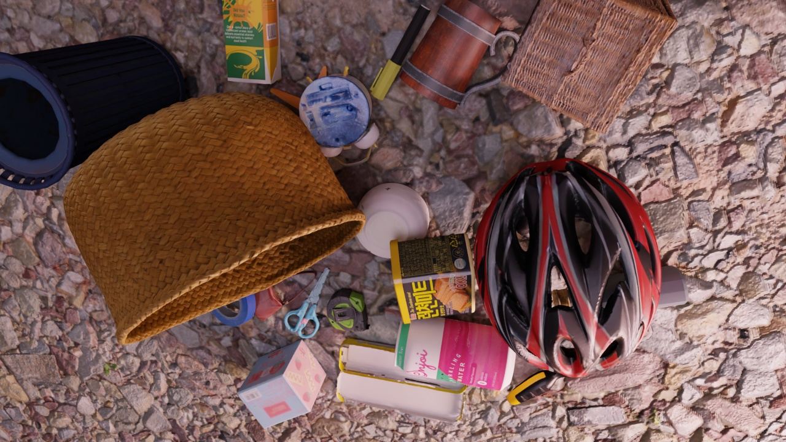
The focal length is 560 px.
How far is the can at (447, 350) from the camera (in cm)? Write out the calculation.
Opposite edges: (396, 342), (515, 363)
Real size ~ 17.4 cm
Size in pixels = sqrt((515 - 396)**2 + (363 - 342)**2) = 121 px
Depth = focal length * real size / size in pixels = 560 * 17.4 / 121 = 80.5 cm
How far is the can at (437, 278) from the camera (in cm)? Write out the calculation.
Opposite edges: (430, 237), (440, 317)
Real size ~ 10.7 cm
Size in pixels = sqrt((440 - 430)**2 + (317 - 237)**2) = 81 px
Depth = focal length * real size / size in pixels = 560 * 10.7 / 81 = 74.0 cm
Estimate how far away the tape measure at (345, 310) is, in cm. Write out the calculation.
Opposite edges: (347, 288), (347, 331)
Real size ~ 6.5 cm
Size in pixels = 331 - 288 = 43 px
Depth = focal length * real size / size in pixels = 560 * 6.5 / 43 = 84.7 cm
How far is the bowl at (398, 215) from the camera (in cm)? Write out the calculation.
Opposite edges: (390, 182), (389, 257)
Real size ~ 10.3 cm
Size in pixels = sqrt((390 - 389)**2 + (257 - 182)**2) = 75 px
Depth = focal length * real size / size in pixels = 560 * 10.3 / 75 = 76.9 cm
